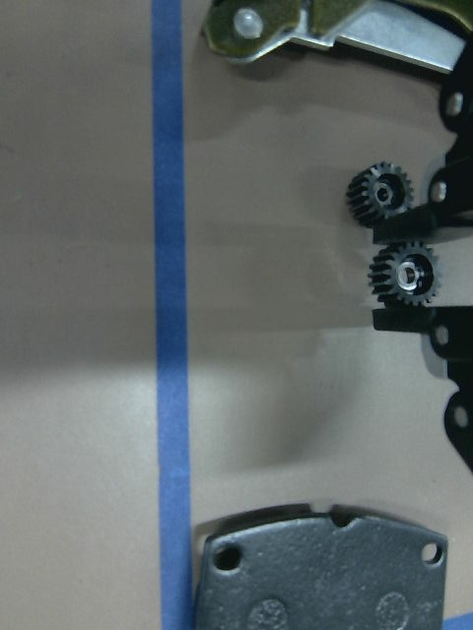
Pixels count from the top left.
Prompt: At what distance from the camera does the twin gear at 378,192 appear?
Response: 16.5 cm

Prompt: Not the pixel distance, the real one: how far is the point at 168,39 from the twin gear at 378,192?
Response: 8.8 cm

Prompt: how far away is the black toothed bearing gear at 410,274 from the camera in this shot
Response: 14.9 cm

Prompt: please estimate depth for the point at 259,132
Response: 15.8 cm

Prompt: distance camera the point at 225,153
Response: 15.4 cm

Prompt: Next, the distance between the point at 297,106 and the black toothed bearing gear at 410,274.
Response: 7.1 cm

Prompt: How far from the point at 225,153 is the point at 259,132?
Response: 1.5 cm

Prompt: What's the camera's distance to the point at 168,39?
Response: 15.0 cm

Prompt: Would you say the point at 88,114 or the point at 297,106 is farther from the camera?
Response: The point at 297,106

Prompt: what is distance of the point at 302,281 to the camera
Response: 16.0 cm

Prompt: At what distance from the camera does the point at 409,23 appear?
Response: 16.4 cm

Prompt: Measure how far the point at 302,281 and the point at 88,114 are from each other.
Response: 8.7 cm

